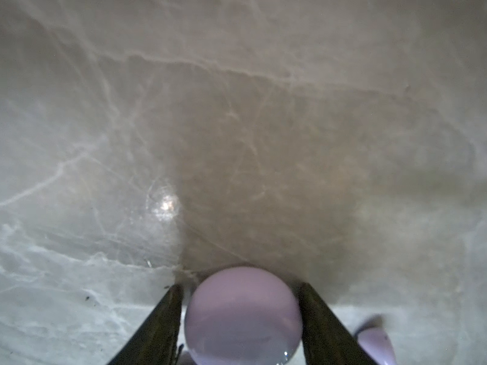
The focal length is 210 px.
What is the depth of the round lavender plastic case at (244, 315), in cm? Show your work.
True size ≈ 4.4 cm
Edges: (185, 315), (300, 315)
Size in the image = 300 - 185 = 115 px
Depth = focal length * true size / size in the image = 210 * 4.4 / 115 = 8.0 cm
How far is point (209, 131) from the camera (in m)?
0.073
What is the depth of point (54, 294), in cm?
9.7
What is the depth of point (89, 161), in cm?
7.6
